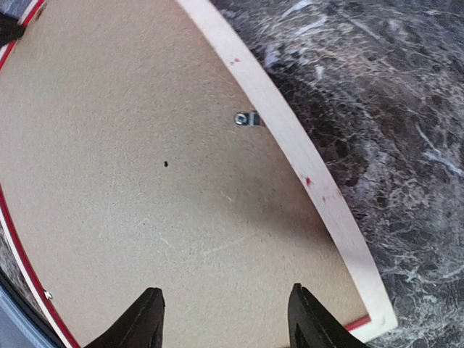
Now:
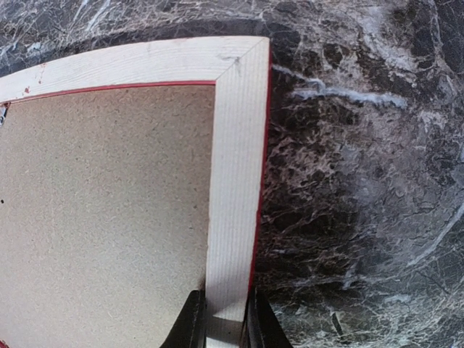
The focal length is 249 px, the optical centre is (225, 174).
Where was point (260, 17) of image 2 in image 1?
[423, 99]
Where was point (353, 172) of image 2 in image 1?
[437, 209]
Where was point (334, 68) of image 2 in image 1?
[448, 148]
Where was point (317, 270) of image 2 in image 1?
[398, 264]
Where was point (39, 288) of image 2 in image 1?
[132, 231]
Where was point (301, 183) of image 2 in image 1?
[412, 207]
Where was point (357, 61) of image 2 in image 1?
[459, 148]
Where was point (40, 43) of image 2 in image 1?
[234, 14]
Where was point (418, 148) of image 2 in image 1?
out of view
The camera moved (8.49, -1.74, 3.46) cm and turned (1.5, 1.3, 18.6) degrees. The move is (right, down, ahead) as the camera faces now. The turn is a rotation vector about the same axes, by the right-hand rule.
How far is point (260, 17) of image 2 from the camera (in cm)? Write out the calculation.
Same point in image 1: (423, 99)
Lens distortion: too large to triangulate
Depth ≈ 8.4 cm
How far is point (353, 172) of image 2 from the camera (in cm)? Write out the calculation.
Same point in image 1: (437, 209)
Lens distortion: too large to triangulate
Depth ≈ 8.6 cm
